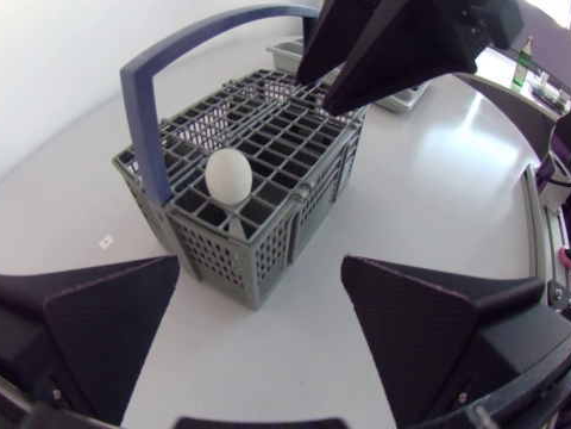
Q1. Let me check the distance from the blue handle at [146, 94] to the spot at [261, 63]. Answer in cm. Round it. Number only.
A1. 60

Q2. How far apart are the spot at [159, 223] and the spot at [268, 235] in real space, point to point in cm? Round it. Number only.
A2. 10

Q3. How far from the camera would you say the spot at [268, 235] is in cm? Round it. Number only.
A3. 16

